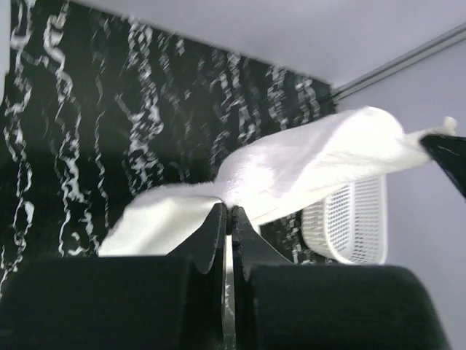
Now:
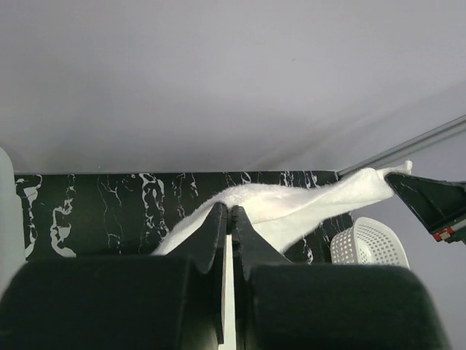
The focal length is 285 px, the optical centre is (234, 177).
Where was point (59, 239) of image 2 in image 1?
[51, 43]
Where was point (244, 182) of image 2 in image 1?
[230, 60]
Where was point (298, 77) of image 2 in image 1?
out of view
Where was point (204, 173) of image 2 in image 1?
[192, 39]
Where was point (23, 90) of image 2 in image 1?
out of view
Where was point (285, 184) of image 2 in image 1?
[273, 76]
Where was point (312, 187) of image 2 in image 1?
[302, 88]
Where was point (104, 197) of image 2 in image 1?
[94, 25]
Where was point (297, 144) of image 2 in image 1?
[281, 18]
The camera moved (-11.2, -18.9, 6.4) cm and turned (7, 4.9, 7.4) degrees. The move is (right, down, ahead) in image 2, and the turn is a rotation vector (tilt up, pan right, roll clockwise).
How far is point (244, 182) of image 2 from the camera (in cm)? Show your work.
Same point in image 1: (230, 60)
Lens distortion: small
Without the rotation = (230, 60) rotated by (-7, -4.9, -7.4) degrees = (194, 101)
Shift in y = 101 - 182 = -81 px
Pixels from centre = 101 - 177 = -76 px
Depth = (focal length × move down - pixels from centre × move ahead) / shift = (285 × (-18.9) - (-76) × 6.4) / (-81) = (-5386.5 - (-486.4)) / (-81) = -4900.1 / (-81) = 60.5 cm
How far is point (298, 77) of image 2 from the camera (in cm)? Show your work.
Same point in image 1: out of view, so can't triangulate
Estimated depth ≈ 31.7 cm
